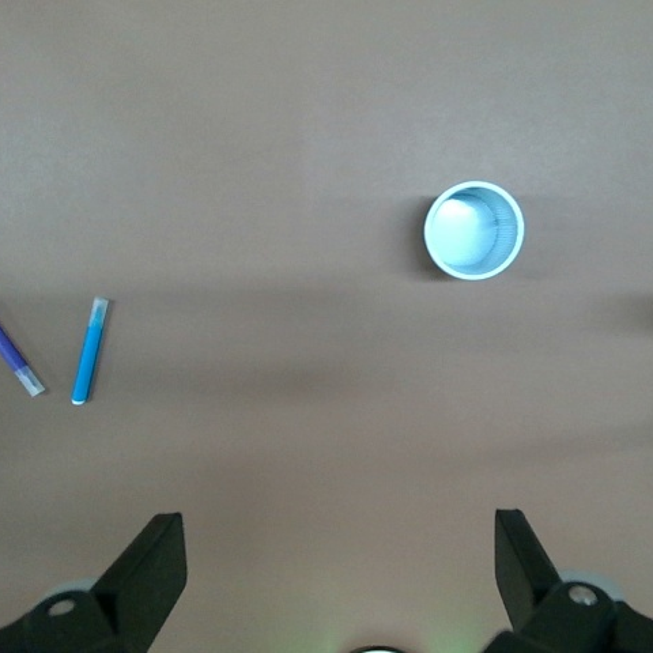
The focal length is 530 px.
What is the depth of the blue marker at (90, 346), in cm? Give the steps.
True span ≈ 13.0 cm
Edges: (78, 404), (102, 298)
Span in pixels = sqrt((102 - 78)^2 + (404 - 298)^2) = 109 px
Depth = focal length * true span / span in pixels = 530 * 13.0 / 109 = 63.2 cm
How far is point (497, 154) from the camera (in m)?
0.560
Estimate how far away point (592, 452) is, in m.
0.627
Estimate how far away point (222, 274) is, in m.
0.591
